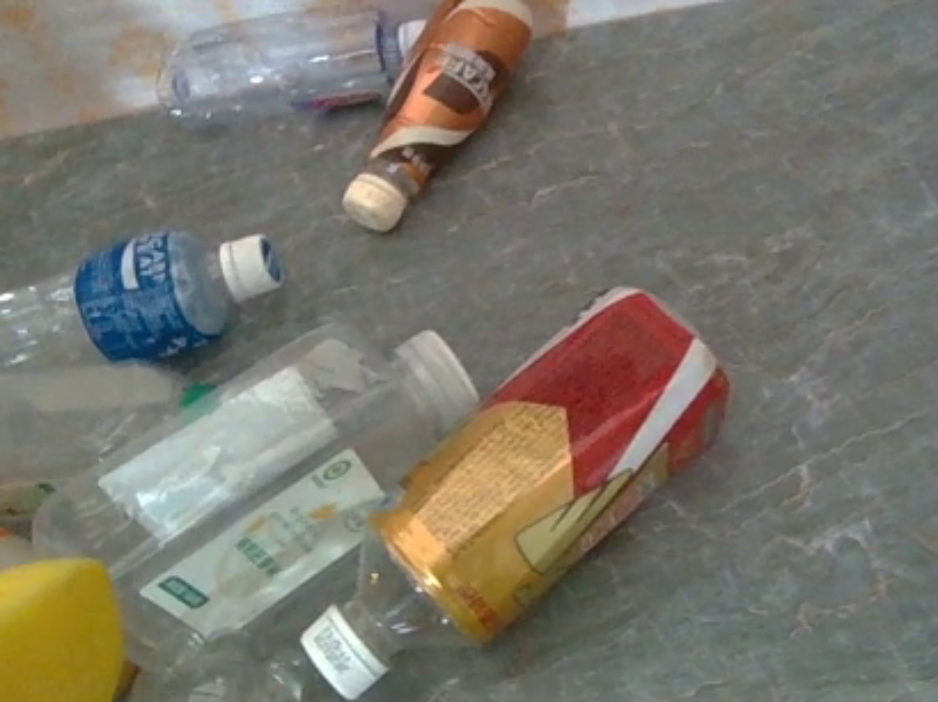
> how far is the hand from the blue-labelled bottle at (152, 294) at the finger tips
Answer in inches. Round it.
16 inches
